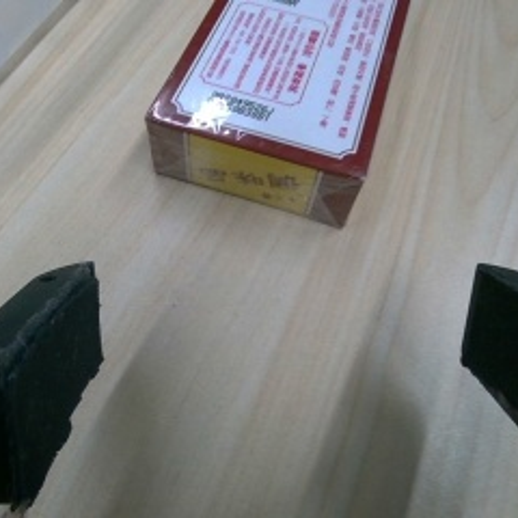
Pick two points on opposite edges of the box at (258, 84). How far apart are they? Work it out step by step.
Real size: about 5.8 cm
Edge pixels: (177, 64), (378, 115)
Apparent size = sqrt((378 - 177)^2 + (115 - 64)^2) = 207 px
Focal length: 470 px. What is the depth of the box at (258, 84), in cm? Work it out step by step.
Distance from the camera = focal length * real size / apparent size = 470 * 5.8 / 207 = 13.2 cm
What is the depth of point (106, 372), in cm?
11.6
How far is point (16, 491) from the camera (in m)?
0.064
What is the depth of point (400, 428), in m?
0.114
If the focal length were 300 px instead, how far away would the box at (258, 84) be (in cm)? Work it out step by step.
Distance from the camera = focal length * real size / apparent size = 300 * 5.8 / 207 = 8.4 cm
